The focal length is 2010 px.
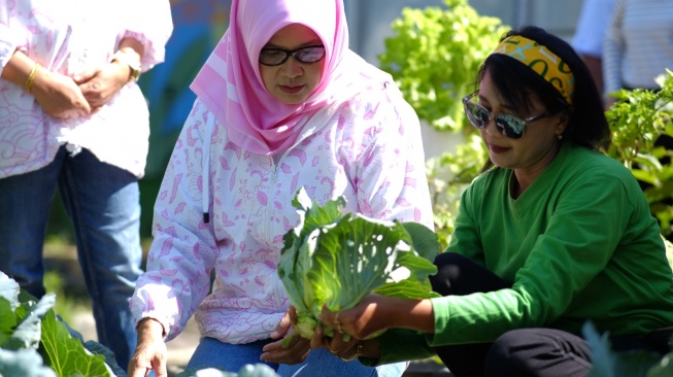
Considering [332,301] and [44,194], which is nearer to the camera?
[332,301]

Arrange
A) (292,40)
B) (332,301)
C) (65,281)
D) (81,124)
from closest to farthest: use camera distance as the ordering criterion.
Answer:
1. (332,301)
2. (292,40)
3. (81,124)
4. (65,281)

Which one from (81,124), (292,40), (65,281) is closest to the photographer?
(292,40)

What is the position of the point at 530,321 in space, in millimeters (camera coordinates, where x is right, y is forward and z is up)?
(408, 4243, -281)

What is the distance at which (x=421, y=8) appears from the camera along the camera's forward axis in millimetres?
11560

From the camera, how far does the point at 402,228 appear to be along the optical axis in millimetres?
3890

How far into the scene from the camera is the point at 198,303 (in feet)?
17.5

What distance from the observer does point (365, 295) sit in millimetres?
3944

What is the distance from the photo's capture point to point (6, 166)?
20.1 ft

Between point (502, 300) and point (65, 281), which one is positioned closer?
point (502, 300)

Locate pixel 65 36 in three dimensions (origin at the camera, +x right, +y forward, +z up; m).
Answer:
(-0.84, 6.24, 0.47)

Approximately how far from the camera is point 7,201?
626 cm

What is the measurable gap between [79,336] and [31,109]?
171 centimetres

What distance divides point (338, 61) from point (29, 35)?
130 centimetres

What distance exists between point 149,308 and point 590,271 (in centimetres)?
119

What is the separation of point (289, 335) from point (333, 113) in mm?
923

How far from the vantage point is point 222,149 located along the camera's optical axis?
17.9 feet

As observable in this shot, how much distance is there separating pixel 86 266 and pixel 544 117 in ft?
8.06

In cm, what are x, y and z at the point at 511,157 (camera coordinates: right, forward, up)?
(41, 467, 7)

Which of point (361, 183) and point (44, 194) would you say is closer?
point (361, 183)

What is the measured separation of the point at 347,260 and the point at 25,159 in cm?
247

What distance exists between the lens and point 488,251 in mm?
5001

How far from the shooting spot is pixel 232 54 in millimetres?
5435
